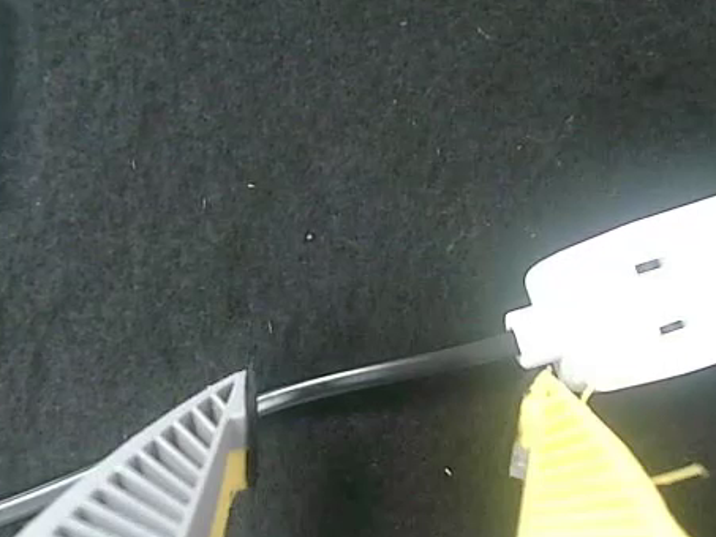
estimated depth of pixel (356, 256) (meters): 0.158
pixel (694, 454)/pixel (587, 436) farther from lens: pixel (694, 454)
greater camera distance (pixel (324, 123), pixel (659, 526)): pixel (324, 123)
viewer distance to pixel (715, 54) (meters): 0.174
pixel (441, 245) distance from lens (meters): 0.159
